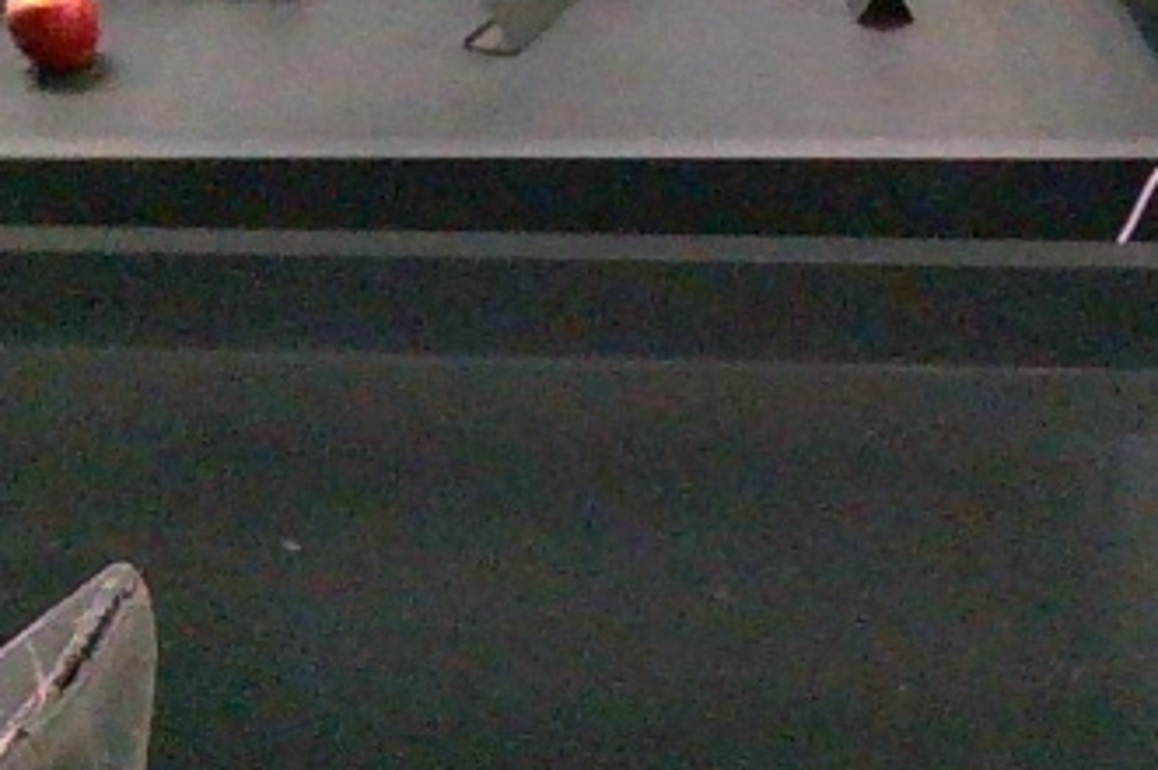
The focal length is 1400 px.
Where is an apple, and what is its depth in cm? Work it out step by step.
Position in the image: (54, 15)
Opposite edges: (8, 26), (99, 26)
Size in pixels = 99 - 8 = 91 px
True size ≈ 7.3 cm
Distance from the camera = focal length × true size / size in pixels = 1400 × 7.3 / 91 = 112.3 cm
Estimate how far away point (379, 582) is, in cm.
66.6
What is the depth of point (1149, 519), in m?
0.695
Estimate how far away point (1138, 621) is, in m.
0.637
